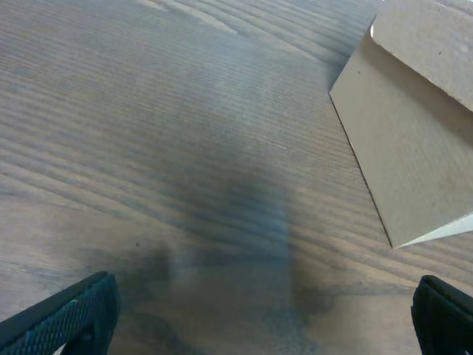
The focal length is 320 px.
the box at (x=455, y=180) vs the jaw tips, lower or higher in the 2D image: higher
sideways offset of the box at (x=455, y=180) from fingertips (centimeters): right 10
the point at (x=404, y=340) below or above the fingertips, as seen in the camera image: below
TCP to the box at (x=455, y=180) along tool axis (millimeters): 73
